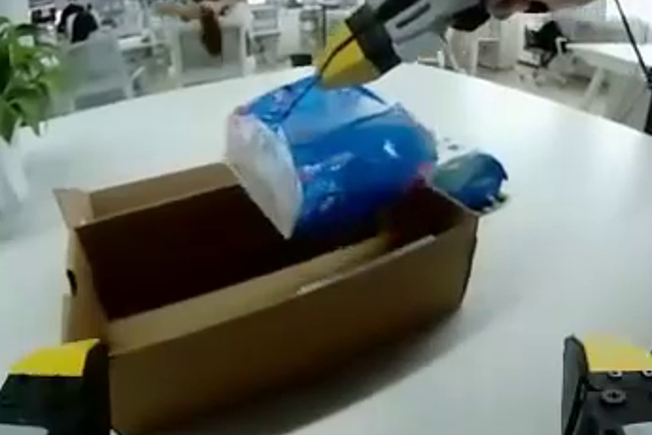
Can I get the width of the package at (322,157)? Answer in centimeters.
12 cm
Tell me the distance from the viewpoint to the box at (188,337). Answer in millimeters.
191 mm
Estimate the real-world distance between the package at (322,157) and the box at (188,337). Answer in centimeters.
13 cm
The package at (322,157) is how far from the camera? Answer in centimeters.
25 cm
